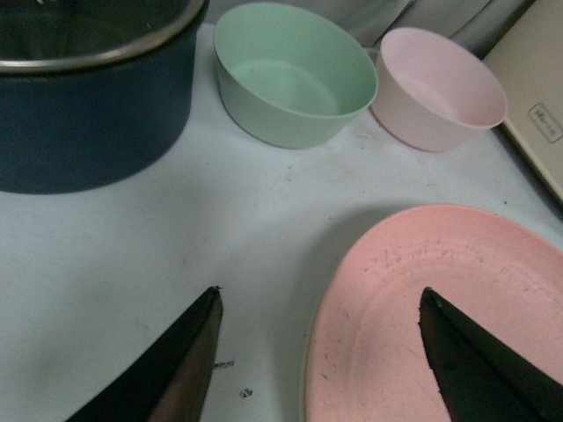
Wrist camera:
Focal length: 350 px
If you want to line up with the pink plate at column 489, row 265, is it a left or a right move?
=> right
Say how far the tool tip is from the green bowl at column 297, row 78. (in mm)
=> 237
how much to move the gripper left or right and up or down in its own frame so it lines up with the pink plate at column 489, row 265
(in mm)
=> right: 132, then down: 78
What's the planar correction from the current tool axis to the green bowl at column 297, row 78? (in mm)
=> right: 5, then up: 22
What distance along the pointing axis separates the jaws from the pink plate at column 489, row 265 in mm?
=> 110
